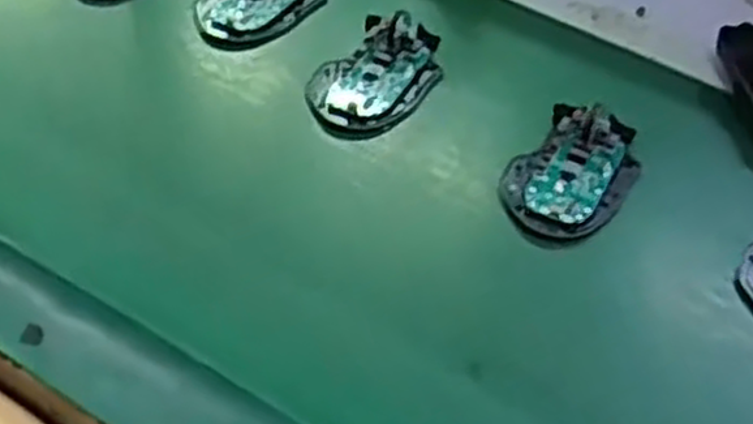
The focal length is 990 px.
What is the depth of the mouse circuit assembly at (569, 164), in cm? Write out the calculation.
Edge pixels: (614, 114), (526, 231)
Actual size: about 9.6 cm
Size in pixels = sqrt((614 - 526)^2 + (231 - 114)^2) = 146 px
Distance from the camera = focal length * actual size / size in pixels = 990 * 9.6 / 146 = 65.1 cm
